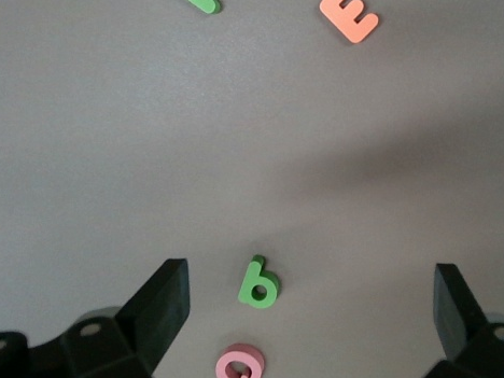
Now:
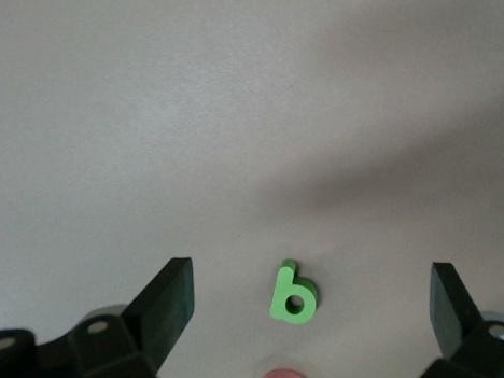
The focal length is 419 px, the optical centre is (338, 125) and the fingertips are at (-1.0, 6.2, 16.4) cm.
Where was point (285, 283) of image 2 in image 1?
[253, 275]
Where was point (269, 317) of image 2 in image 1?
[237, 300]
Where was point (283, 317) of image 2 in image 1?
[249, 301]
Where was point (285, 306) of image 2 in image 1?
[251, 293]
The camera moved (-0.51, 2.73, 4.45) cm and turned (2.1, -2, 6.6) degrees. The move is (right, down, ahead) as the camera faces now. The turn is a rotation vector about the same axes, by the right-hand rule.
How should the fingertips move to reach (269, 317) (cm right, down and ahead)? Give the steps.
In image 1: (237, 300)
Lens distortion: small
With the camera's turn undone = (237, 300) rotated by (-2.1, 2, -6.6) degrees = (273, 327)
Shift in y = 327 − 317 = 10 px
Pixels from centre = 327 − 125 = 202 px
Depth = (focal length × move down − pixels from centre × move ahead) ÷ shift = (419 × 2.73 − 202 × 4.45) ÷ 10 = (1143.87 − 898.9) ÷ 10 = 244.97 ÷ 10 = 24.5 cm
Right of the camera = (x − centre x) × depth ÷ focal length = (269 − 338) × 24.5 ÷ 419 = -4.0 cm
Down from the camera = (y − centre y) × depth ÷ focal length = (317 − 125) × 24.5 ÷ 419 = 11.2 cm
Offset = (right, down, depth) − fingertips = (-4.0, 11.2, 24.5) − (-1.0, 6.2, 16.4) = (-3.0, 5.0, 8.1) cm
Between the fingers? no
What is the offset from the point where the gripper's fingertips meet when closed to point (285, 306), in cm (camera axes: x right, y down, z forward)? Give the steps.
In image 1: (251, 293)
Lens distortion: small
With the camera's turn undone = (251, 293) rotated by (-2.1, 2, -6.6) degrees = (286, 318)
Shift in y = 318 − 306 = 12 px
Pixels from centre = 318 − 125 = 193 px
Depth = (focal length × move down − pixels from centre × move ahead) ÷ shift = (419 × 2.73 − 193 × 4.45) ÷ 12 = (1143.87 − 858.85) ÷ 12 = 285.02 ÷ 12 = 23.8 cm
Right of the camera = (x − centre x) × depth ÷ focal length = (285 − 338) × 23.8 ÷ 419 = -3.0 cm
Down from the camera = (y − centre y) × depth ÷ focal length = (306 − 125) × 23.8 ÷ 419 = 10.3 cm
Offset = (right, down, depth) − fingertips = (-3.0, 10.3, 23.8) − (-1.0, 6.2, 16.4) = (-2.0, 4.1, 7.4) cm
Between the fingers? no
